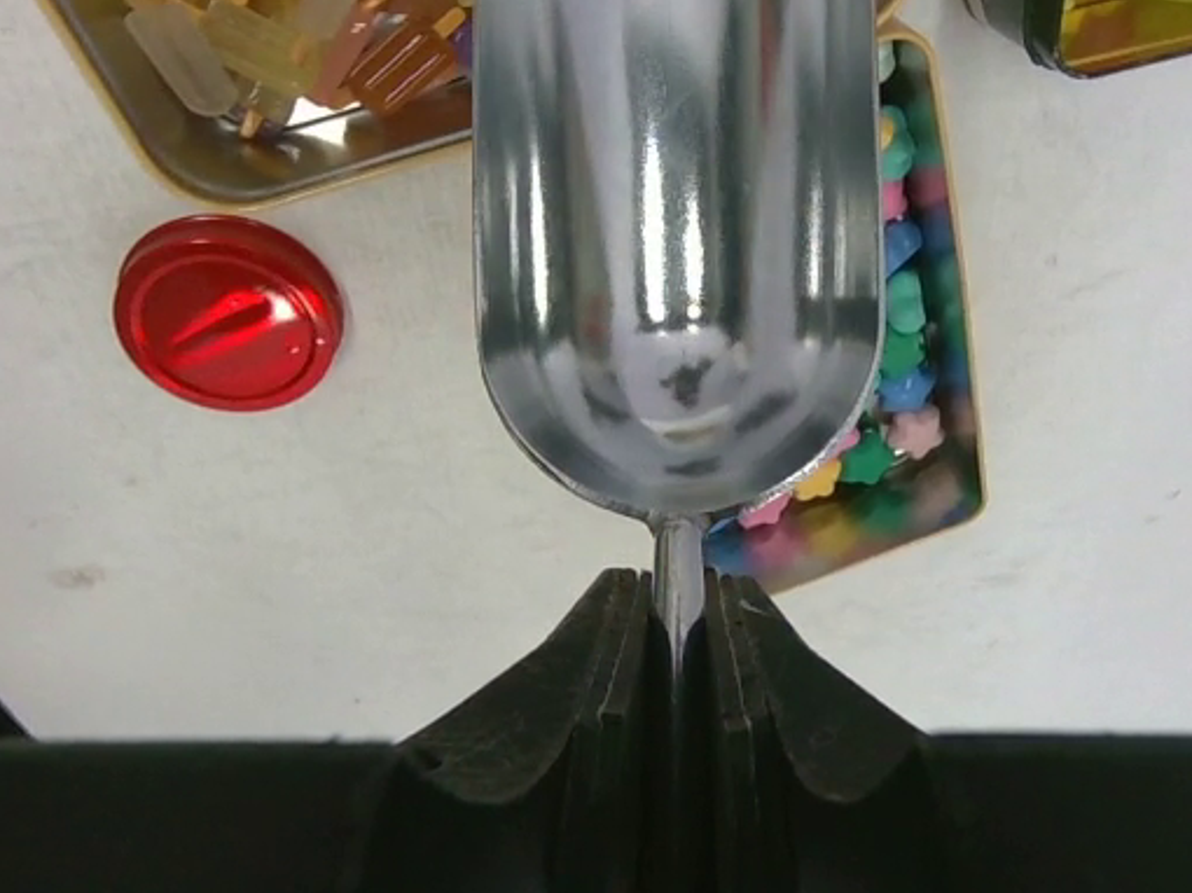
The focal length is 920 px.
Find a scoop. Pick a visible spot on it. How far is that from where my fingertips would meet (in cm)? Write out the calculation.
Where the fingertips would meet: pixel (664, 576), depth ≈ 14.9 cm
Scoop: pixel (678, 274), depth ≈ 11.2 cm
Ahead = object depth - fingertip depth = 11.2 - 14.9 = -3.7 cm
Right of the fingertips ≈ 0.2 cm
Down from the fingertips ≈ -4.1 cm
Total distance = √(ahead² + right² + down²) = √((-3.7)² + 0.2² + (-4.1)²) = 5.5 cm
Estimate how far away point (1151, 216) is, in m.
0.330
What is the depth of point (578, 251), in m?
0.111
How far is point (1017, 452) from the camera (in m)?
0.397
